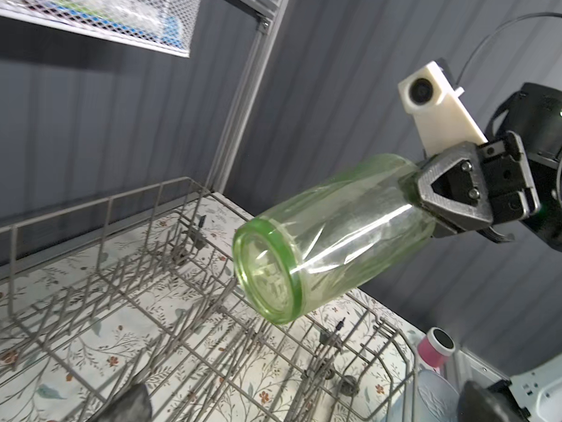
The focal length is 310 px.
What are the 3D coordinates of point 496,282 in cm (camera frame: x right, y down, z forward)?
(52.0, 16.1, 70.2)

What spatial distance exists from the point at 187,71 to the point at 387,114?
0.435 meters

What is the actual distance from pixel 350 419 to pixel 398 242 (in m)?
0.410

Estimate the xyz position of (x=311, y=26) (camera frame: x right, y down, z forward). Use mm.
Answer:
(75, -395, 726)

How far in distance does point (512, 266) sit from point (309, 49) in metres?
0.671

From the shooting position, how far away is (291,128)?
0.811 metres

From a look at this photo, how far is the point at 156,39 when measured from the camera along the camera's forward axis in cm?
36.3

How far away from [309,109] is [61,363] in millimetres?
657

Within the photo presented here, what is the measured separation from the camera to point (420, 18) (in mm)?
633

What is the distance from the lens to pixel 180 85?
24.80 inches

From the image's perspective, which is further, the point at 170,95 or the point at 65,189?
the point at 170,95

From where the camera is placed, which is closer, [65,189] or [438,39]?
[65,189]

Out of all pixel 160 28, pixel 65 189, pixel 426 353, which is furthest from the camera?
pixel 426 353

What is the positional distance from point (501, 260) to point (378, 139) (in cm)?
39.3

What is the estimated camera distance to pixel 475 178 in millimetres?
237

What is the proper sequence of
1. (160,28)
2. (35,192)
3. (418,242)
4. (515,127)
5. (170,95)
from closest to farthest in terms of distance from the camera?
(418,242) → (515,127) → (160,28) → (35,192) → (170,95)

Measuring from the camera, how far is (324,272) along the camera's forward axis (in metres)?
0.174

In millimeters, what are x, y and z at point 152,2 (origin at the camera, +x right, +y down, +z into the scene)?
(-133, -203, 343)

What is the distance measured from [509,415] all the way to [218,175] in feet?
2.937

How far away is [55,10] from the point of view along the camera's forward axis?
0.276m

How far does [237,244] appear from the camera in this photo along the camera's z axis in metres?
0.186

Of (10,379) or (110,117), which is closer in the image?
(10,379)

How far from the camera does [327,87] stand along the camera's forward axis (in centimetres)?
74.5
